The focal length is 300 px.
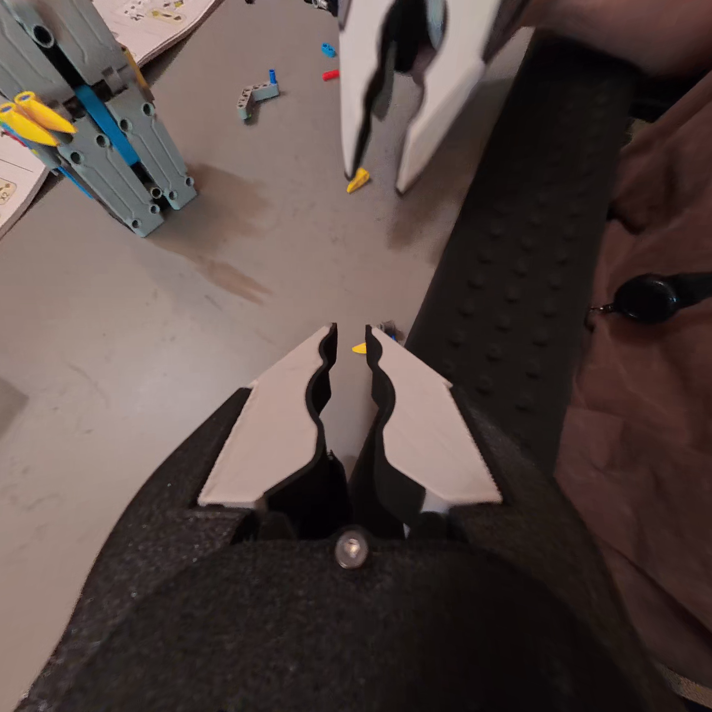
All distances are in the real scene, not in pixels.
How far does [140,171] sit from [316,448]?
8.88 inches

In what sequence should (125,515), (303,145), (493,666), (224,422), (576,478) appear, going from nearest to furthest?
(493,666), (125,515), (224,422), (576,478), (303,145)

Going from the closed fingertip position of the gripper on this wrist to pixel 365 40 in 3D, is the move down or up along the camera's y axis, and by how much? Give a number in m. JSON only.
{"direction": "up", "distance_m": 0.142}

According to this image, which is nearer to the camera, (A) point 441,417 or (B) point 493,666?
(B) point 493,666

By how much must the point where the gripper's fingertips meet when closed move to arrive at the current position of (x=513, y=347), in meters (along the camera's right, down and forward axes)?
(0.095, 0.009, 0.027)

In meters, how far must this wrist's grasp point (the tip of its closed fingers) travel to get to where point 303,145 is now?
0.193

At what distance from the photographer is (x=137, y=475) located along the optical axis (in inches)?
6.61

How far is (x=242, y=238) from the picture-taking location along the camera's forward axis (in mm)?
219

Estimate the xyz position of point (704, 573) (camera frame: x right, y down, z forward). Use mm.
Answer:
(166, 103, 142)

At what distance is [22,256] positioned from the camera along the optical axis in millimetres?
205

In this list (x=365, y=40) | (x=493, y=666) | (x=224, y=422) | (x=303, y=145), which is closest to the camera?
(x=493, y=666)

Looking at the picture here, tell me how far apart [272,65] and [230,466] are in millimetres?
364

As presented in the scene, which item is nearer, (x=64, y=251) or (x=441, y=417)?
(x=441, y=417)

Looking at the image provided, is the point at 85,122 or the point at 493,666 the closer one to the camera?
the point at 493,666

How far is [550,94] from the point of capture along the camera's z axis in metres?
0.252

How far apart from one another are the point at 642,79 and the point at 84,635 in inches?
19.09

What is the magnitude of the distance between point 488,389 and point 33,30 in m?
0.266

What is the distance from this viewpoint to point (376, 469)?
3.19 inches

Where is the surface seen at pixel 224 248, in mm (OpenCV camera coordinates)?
(-95, -78, 216)

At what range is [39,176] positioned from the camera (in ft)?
0.712

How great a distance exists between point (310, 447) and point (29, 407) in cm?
20.7

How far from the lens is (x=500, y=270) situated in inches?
7.74

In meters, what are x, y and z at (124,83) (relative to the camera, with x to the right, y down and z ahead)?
(-0.122, -0.144, 0.158)

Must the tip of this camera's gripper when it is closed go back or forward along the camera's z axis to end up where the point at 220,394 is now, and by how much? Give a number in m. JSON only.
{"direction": "forward", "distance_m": 0.031}

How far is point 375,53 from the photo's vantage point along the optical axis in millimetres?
149

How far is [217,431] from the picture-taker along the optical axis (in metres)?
0.079

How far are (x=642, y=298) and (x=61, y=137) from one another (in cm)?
33.2
